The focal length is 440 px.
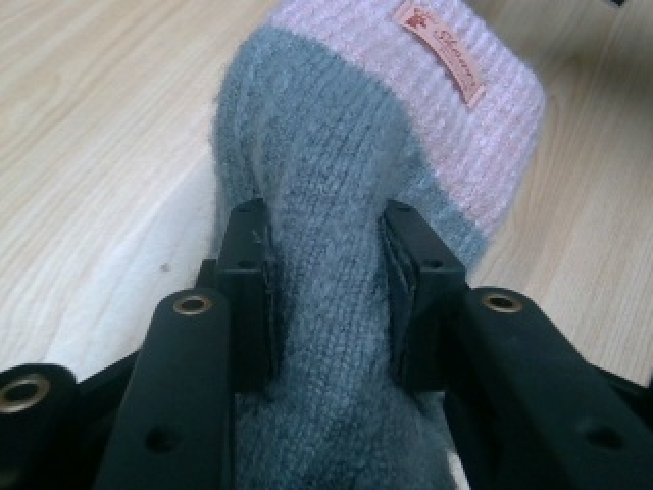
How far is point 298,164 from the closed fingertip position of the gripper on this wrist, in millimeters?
18

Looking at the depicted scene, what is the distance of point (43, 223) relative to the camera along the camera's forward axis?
0.197m

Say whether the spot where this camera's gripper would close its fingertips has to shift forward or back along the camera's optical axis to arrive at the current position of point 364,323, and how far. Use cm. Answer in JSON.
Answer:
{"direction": "back", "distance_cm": 2.0}

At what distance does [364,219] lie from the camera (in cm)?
9.4

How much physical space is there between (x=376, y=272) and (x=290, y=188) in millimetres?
25

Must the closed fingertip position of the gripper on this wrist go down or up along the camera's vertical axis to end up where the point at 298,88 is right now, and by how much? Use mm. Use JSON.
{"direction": "up", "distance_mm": 31}

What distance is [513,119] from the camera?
0.401ft

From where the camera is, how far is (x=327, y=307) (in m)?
0.088

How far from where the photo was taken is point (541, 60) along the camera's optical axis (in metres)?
0.281

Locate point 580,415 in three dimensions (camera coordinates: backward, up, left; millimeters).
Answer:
(-55, -20, -30)

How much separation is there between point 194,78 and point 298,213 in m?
0.185

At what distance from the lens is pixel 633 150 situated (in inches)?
10.17

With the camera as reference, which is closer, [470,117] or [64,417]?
[64,417]

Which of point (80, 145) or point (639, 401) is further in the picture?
point (80, 145)

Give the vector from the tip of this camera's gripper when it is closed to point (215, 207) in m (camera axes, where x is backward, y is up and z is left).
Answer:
(-0.104, 0.014, 0.050)

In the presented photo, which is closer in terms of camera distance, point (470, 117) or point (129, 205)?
point (470, 117)

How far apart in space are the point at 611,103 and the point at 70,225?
0.998ft

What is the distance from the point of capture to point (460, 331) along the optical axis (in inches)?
2.98

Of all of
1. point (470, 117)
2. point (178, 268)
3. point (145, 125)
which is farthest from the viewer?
point (145, 125)

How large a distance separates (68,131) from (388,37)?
0.609 ft

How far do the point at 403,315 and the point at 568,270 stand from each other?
171mm

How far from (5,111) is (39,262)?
0.092 m

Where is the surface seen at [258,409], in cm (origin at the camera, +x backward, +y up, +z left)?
(-8.7, -3.3, 1.4)

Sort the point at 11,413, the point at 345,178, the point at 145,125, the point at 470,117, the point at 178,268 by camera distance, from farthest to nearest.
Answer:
the point at 145,125 → the point at 178,268 → the point at 470,117 → the point at 345,178 → the point at 11,413

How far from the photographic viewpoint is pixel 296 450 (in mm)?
84

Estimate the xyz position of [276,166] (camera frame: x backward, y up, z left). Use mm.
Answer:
(-101, 18, 12)

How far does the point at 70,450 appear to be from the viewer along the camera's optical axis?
57mm
